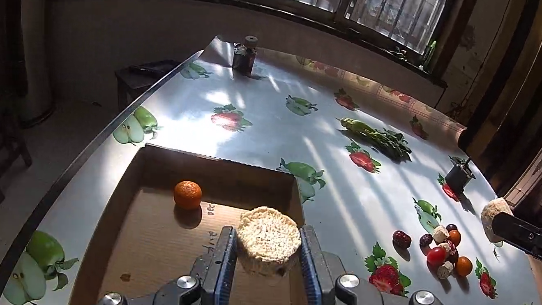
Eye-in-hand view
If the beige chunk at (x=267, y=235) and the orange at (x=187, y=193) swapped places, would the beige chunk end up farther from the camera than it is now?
Yes

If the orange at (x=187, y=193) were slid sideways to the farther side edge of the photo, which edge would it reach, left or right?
Right

